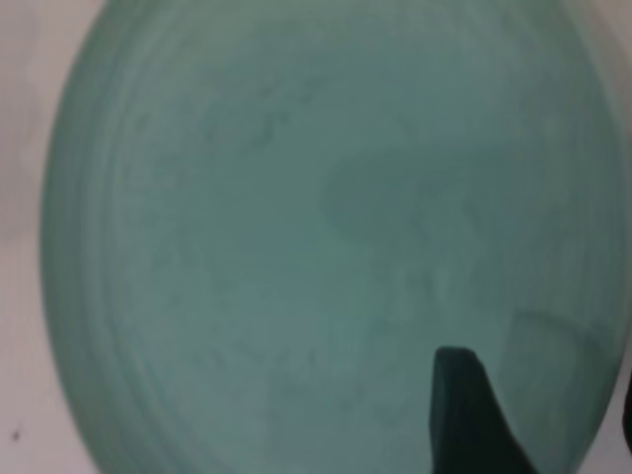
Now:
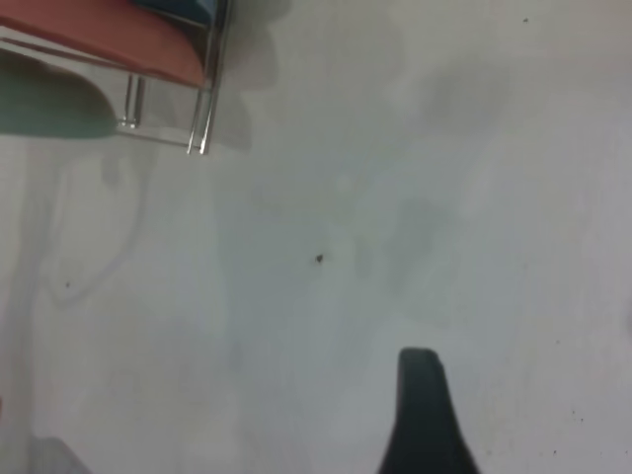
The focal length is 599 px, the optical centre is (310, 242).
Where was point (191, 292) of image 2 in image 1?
out of view
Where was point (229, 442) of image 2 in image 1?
out of view
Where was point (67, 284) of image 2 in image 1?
out of view
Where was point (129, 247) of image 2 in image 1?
out of view
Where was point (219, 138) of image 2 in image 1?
out of view
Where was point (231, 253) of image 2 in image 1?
out of view
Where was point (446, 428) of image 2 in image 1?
on the gripper
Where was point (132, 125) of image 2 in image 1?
out of view
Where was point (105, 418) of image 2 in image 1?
out of view
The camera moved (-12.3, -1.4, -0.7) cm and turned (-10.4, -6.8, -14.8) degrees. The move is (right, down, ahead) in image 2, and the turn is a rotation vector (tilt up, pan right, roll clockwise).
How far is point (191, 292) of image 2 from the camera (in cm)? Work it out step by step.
Same point in image 1: out of view, so can't triangulate
Depth by eye ≈ 39.3 cm
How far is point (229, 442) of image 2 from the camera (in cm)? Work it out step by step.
Same point in image 1: out of view, so can't triangulate
Depth by eye ≈ 36.7 cm
